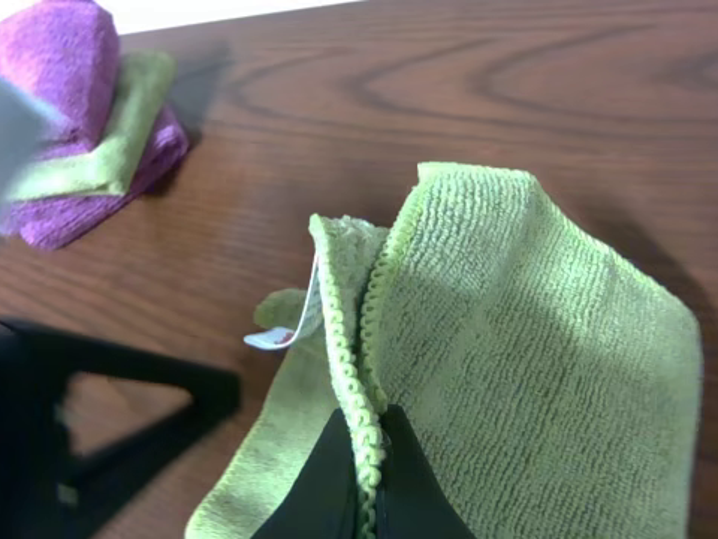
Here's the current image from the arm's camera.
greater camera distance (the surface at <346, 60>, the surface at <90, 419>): surface at <346, 60>
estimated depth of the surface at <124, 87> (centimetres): 34.4
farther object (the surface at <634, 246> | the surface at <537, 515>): surface at <634, 246>
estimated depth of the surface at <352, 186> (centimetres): 28.6
